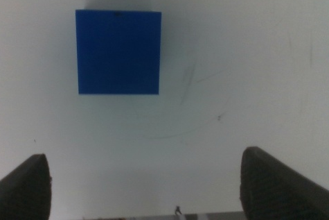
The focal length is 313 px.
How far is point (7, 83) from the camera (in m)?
0.240
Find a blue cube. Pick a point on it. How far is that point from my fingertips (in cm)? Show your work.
Where the fingertips would meet: pixel (147, 177), depth: about 11.9 cm
Blue cube: pixel (118, 52), depth: about 19.8 cm
Ahead = object depth - fingertip depth = 19.8 - 11.9 = 7.9 cm
Right of the fingertips: about -1.6 cm
Down from the fingertips: about -5.8 cm
Distance = sqrt(ahead^2 + right^2 + down^2) = sqrt(7.9^2 + (-1.6)^2 + (-5.8)^2) = 9.9 cm
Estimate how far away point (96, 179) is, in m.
0.262
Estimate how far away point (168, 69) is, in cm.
24.6
